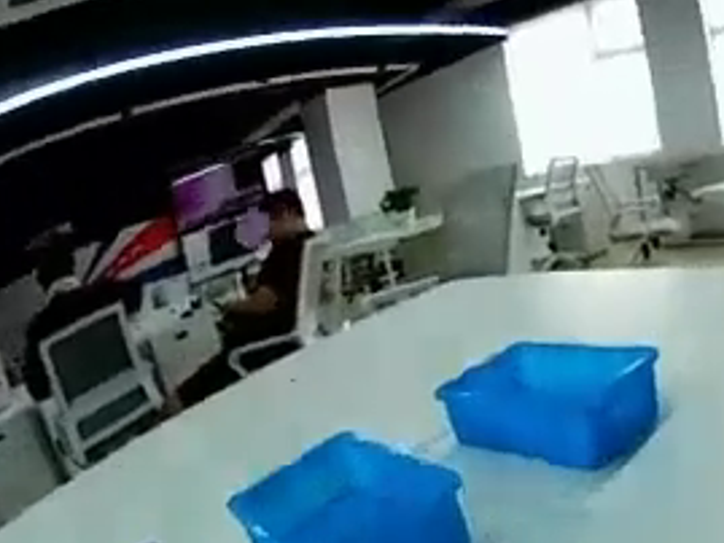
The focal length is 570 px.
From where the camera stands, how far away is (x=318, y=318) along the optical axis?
2.188m

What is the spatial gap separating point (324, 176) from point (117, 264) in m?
1.999

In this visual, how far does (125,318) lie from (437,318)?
1729 mm

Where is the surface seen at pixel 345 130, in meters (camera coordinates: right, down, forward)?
(-0.211, -1.248, 5.031)

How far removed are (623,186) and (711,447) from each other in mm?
4311

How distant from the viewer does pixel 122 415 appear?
2.270m

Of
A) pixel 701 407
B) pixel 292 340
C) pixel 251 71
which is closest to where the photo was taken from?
pixel 701 407

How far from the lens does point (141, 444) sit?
0.929 m

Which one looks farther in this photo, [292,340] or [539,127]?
[539,127]

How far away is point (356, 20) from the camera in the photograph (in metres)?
4.226

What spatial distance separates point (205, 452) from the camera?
753 millimetres

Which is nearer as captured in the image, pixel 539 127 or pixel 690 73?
pixel 690 73

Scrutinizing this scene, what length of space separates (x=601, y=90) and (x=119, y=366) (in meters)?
4.098

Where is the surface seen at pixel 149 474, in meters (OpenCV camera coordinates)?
(-0.331, 0.262, 0.758)

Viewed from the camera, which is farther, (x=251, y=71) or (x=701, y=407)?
(x=251, y=71)

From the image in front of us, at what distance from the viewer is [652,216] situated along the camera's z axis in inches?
151.20

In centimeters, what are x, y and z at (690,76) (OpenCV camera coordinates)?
(237.5, -166.0, 376.1)

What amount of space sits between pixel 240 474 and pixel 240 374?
1.505m

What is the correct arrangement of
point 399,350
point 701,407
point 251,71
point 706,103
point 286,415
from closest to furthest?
point 701,407, point 286,415, point 399,350, point 706,103, point 251,71

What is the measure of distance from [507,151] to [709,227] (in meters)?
1.938

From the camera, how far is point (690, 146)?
3.876m

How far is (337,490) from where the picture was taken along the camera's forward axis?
47.2 cm

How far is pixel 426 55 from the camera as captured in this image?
17.174 ft
